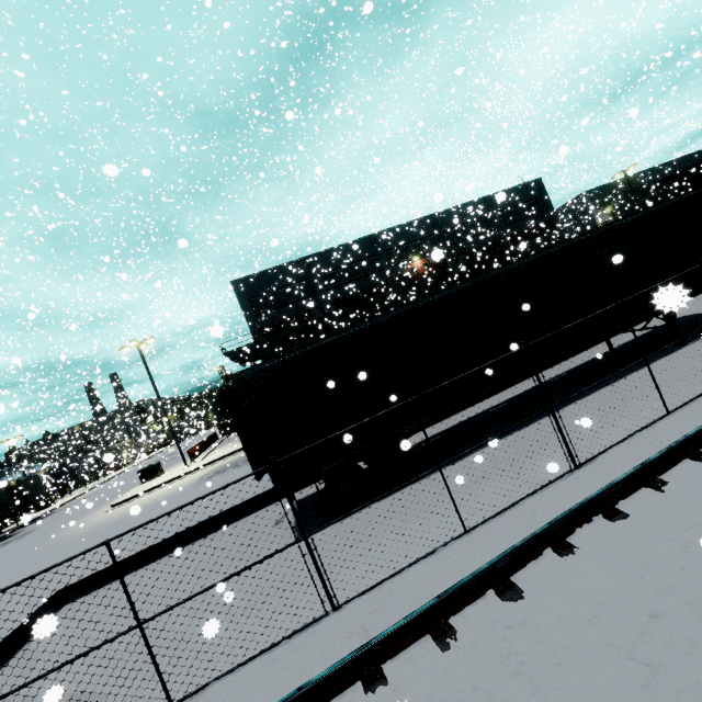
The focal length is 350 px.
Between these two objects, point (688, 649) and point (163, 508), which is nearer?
point (688, 649)

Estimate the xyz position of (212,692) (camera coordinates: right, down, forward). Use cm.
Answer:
(-157, 386, 397)

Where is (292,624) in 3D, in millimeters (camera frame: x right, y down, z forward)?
(-781, 3643, 4672)

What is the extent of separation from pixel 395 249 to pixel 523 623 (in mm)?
40083

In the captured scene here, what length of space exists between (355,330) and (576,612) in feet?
20.6

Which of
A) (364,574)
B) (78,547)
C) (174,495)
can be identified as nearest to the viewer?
(364,574)

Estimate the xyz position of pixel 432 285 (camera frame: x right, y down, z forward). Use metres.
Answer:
(9.55, -7.62, 41.00)

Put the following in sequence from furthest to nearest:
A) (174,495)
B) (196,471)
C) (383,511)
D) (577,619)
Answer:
(196,471) → (174,495) → (383,511) → (577,619)

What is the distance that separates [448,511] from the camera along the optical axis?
585 centimetres

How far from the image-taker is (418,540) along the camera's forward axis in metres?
5.36

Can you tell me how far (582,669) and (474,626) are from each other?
92cm

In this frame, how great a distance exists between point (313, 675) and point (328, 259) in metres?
37.8

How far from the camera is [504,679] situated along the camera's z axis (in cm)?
281

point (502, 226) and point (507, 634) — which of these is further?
point (502, 226)

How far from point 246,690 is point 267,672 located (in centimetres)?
25

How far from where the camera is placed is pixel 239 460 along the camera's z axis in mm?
21094

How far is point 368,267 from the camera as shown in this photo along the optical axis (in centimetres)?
3978

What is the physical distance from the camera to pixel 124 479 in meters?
42.2

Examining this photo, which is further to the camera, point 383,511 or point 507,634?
point 383,511

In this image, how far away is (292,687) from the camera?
3.49 m

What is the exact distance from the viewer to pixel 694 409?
5.63 m

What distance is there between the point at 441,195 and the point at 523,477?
4791 millimetres

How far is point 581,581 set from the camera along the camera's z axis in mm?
3348
